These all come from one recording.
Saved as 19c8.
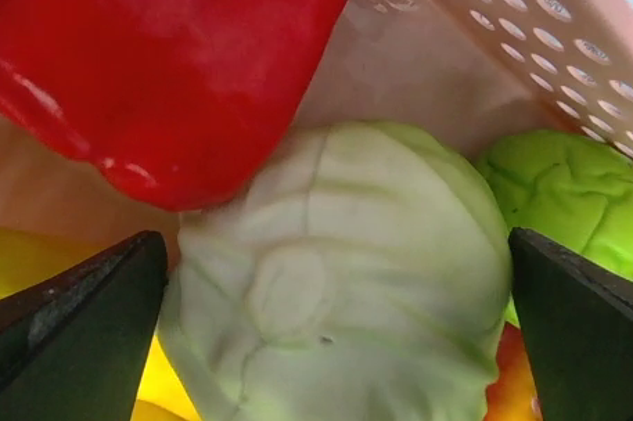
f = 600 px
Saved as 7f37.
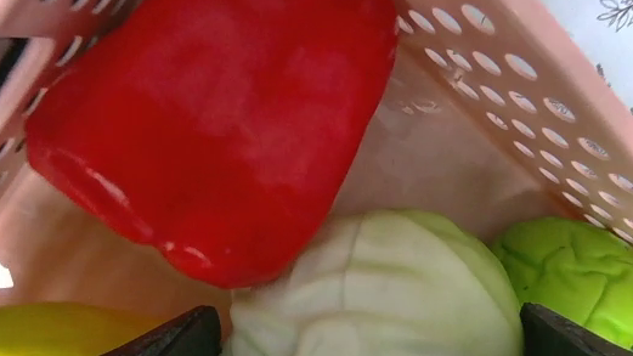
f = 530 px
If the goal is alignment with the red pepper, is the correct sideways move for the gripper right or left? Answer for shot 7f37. Left.
